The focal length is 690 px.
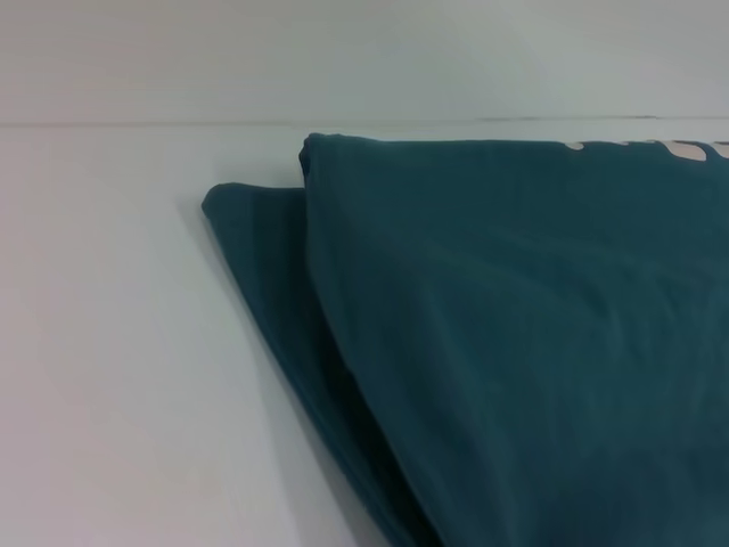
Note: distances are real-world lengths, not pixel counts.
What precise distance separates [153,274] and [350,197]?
0.303 feet

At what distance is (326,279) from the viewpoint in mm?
284

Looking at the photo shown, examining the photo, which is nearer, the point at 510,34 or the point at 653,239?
the point at 653,239

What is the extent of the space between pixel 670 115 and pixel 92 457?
471mm

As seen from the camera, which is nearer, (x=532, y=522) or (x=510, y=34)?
(x=532, y=522)

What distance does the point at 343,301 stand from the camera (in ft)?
0.909

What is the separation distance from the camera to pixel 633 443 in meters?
0.274

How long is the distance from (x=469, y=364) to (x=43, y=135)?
0.730 feet

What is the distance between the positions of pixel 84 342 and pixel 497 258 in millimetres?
179

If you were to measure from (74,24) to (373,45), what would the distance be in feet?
0.623

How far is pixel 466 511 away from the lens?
0.230 m

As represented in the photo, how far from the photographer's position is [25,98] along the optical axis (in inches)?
13.47

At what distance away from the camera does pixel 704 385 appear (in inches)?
12.15

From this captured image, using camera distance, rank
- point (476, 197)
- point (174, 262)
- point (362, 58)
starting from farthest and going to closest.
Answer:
point (362, 58) → point (476, 197) → point (174, 262)

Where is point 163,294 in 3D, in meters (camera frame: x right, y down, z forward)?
(-0.077, 0.007, 0.276)

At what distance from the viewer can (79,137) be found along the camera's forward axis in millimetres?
332

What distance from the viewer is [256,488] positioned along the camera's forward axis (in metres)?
0.228

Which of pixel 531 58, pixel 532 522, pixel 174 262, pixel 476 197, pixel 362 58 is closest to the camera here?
pixel 532 522

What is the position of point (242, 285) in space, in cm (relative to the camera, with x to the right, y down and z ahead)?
(-4.7, 0.3, 28.6)

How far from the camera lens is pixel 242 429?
242mm

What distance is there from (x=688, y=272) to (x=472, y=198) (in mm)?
120

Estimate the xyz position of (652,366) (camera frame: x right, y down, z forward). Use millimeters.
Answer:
(129, 39, 307)

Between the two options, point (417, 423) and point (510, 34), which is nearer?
point (417, 423)
